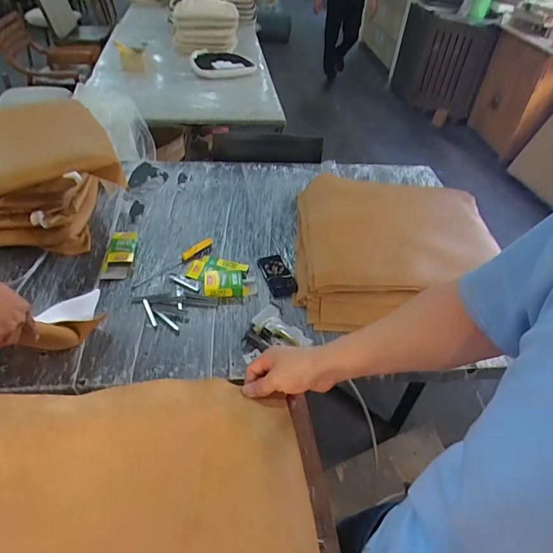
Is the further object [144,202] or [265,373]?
[144,202]

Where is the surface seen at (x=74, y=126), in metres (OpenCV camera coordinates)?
(-0.658, -0.489, 1.388)

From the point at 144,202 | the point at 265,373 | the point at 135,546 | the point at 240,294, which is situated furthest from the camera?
the point at 144,202

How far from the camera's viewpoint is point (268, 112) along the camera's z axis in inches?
100.05

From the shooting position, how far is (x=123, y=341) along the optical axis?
1.09 m

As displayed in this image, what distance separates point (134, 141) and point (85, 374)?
5.220 feet

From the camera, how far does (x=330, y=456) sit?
1.66m

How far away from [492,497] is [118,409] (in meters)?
0.47

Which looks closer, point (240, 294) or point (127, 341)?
point (127, 341)

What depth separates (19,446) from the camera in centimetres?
51.2

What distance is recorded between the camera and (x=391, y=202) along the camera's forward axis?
55.77 inches

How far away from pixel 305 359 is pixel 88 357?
69.4 centimetres

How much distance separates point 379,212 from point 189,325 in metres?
0.71

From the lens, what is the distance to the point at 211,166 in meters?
1.77

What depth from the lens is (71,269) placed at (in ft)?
4.17

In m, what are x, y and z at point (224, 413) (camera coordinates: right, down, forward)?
(-0.070, 0.186, 0.576)

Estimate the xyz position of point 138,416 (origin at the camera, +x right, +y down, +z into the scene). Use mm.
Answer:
(-179, 181, 552)

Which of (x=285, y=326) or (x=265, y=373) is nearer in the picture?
(x=265, y=373)

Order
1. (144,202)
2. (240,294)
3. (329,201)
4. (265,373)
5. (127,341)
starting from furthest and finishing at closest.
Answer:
(144,202)
(329,201)
(240,294)
(127,341)
(265,373)

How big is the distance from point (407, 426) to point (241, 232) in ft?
3.29

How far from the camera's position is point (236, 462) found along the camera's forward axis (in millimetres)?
523

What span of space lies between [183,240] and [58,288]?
396 millimetres

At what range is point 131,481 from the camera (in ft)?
1.64
